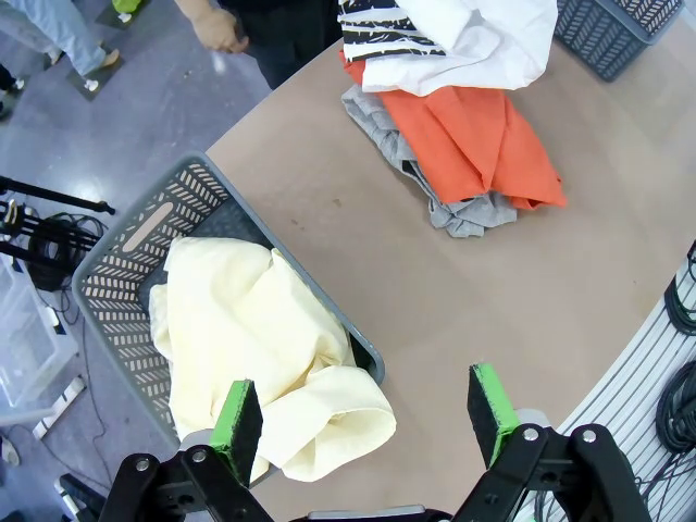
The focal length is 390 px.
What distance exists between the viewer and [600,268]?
0.44 metres

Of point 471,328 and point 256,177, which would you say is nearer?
point 471,328

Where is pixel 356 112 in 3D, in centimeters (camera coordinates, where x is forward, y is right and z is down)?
(48.3, 1.2, -19.2)

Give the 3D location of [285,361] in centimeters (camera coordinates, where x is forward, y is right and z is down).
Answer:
(36.0, -5.7, 9.4)

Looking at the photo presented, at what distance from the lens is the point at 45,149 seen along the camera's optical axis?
5.294 ft

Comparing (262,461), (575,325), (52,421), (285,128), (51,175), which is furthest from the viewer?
(51,175)

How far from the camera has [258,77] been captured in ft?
4.93

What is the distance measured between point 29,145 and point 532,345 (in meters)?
2.47

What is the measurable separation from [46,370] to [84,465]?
49.1cm

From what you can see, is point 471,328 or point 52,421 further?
point 52,421

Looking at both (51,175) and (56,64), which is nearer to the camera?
(51,175)

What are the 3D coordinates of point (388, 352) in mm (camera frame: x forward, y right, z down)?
(459, 50, 108)

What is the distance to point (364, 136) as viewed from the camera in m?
0.50

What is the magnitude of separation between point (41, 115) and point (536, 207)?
245.3 cm

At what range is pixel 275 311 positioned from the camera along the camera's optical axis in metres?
0.37

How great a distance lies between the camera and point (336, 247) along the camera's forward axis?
48.2 centimetres

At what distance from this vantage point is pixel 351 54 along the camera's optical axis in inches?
16.02

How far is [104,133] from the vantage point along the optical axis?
1567 millimetres

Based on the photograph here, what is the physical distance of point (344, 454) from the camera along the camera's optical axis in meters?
0.30

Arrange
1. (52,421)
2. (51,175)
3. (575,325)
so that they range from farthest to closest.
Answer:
(51,175) → (52,421) → (575,325)

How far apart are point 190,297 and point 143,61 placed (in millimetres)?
1810

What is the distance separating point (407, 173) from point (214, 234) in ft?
0.84

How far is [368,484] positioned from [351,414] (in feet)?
0.64
